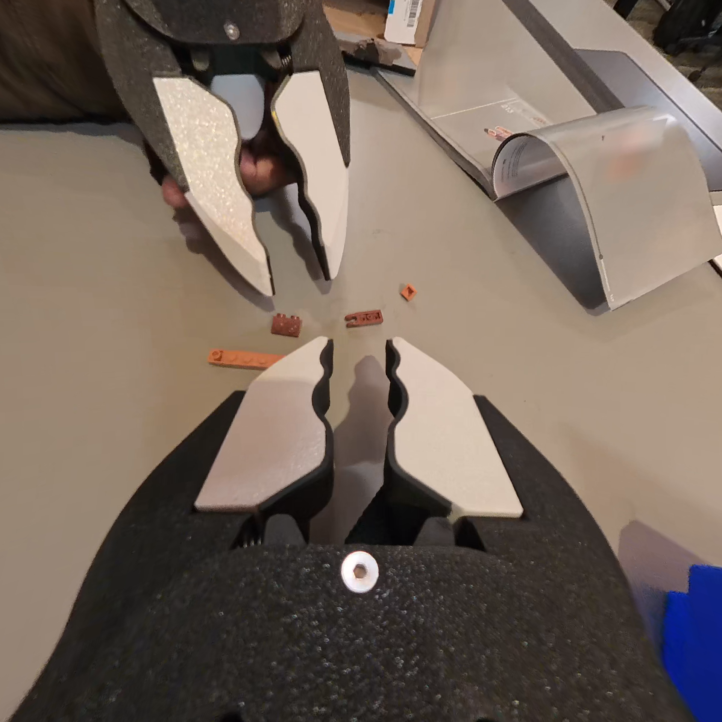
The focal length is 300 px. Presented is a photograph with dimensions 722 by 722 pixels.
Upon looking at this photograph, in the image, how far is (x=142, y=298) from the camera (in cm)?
17.5

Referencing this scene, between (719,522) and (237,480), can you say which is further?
(719,522)

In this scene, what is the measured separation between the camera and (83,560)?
0.125m

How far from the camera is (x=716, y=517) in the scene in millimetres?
169

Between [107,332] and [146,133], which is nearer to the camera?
[146,133]

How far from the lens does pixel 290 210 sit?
217mm

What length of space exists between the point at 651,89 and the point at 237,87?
51.2cm

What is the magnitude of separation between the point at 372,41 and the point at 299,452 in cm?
37.8

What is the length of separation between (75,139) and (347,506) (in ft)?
1.008

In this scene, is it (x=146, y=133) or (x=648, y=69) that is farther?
(x=648, y=69)

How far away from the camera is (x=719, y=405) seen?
200mm

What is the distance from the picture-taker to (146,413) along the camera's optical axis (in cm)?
15.1

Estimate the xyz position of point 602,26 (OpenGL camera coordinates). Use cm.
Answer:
(34.1, 47.2, -42.8)

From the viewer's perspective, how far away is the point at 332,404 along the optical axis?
0.166m

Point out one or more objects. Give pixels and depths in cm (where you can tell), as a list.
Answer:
- open instruction booklet (578, 187)
- long plate (242, 358): 16.2 cm
- brick (287, 324): 17.6 cm

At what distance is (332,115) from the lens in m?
0.147

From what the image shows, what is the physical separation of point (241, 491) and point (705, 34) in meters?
4.923

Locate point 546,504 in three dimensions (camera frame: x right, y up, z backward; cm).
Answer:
(4.0, -3.1, -6.5)
